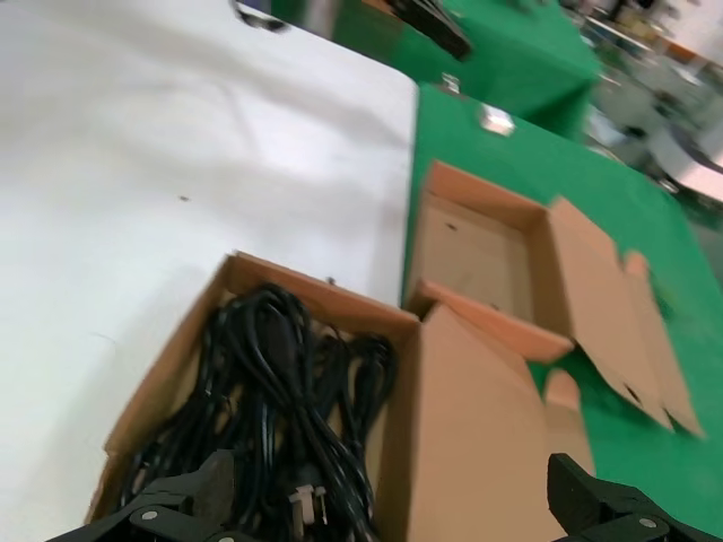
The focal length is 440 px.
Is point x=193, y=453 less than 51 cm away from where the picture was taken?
yes
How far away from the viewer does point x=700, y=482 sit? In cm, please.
48.2 cm
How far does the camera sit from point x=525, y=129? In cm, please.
90.4 cm
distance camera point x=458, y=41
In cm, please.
51.4 cm
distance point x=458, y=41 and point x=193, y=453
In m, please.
0.503 m
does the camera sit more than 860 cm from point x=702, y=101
no
